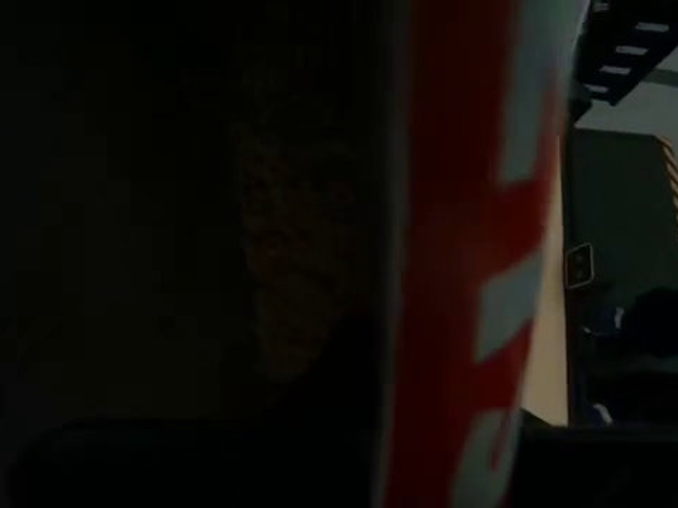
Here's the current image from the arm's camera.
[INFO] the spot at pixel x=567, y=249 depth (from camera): 0.519 meters.
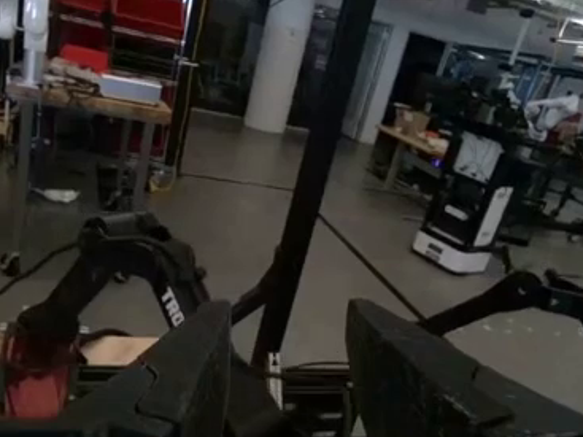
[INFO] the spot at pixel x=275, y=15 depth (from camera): 6.099 meters.
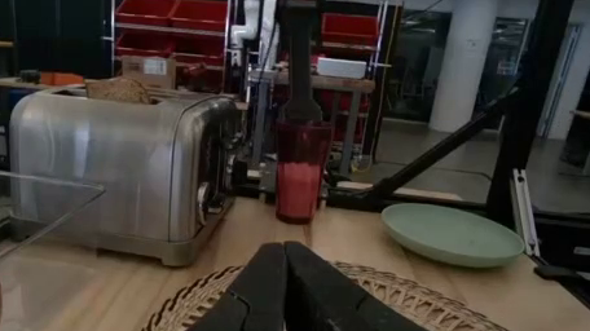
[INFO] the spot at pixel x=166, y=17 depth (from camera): 4.606 meters.
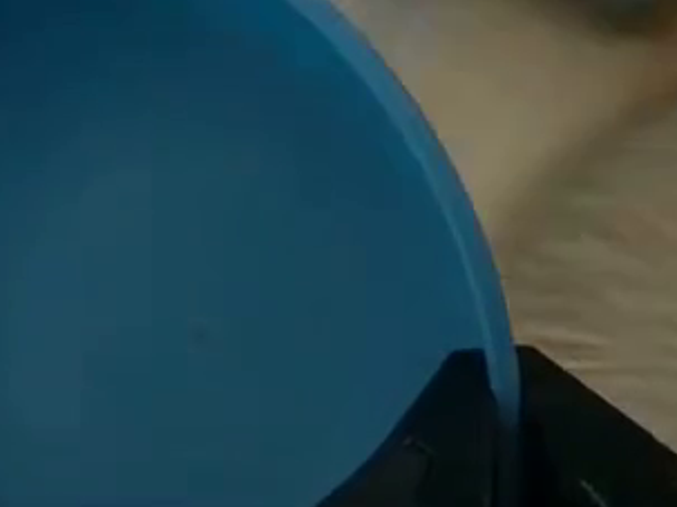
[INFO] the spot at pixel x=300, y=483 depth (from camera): 0.137 meters.
